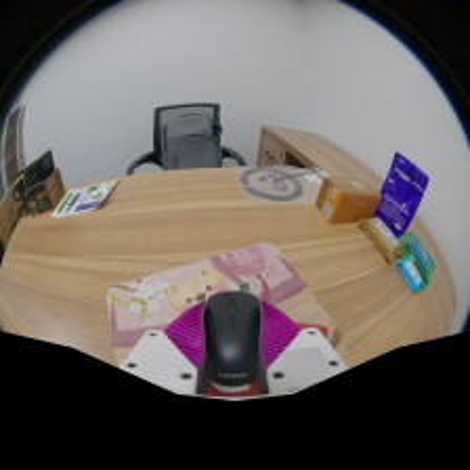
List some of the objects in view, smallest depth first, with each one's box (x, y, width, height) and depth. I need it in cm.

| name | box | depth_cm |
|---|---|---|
| pink mouse pad | [107, 243, 237, 120] | 18.8 |
| brown small box | [317, 176, 65, 49] | 30.2 |
| brown small box | [359, 218, 44, 46] | 30.2 |
| black office chair | [126, 103, 119, 71] | 87.8 |
| gray backpack | [162, 113, 60, 57] | 89.1 |

